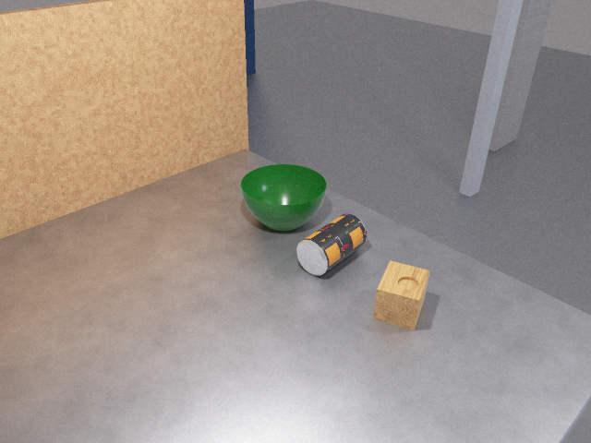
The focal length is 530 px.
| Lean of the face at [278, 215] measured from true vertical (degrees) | 16 deg |
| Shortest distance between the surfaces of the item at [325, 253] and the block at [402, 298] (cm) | 8.5 centimeters |
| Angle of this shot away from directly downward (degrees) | 58 deg |
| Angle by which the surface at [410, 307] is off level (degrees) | 90 deg |
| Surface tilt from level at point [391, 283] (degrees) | 0 deg |
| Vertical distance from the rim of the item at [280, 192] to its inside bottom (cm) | 7.5 centimeters |
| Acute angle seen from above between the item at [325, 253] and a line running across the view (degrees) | 49 deg |
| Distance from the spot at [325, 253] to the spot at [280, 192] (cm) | 26.2 centimeters |
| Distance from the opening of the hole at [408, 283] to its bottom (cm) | 0.6 centimeters |
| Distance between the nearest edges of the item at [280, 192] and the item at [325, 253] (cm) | 4.4 centimeters |
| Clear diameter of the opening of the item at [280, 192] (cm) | 16.0 centimeters |
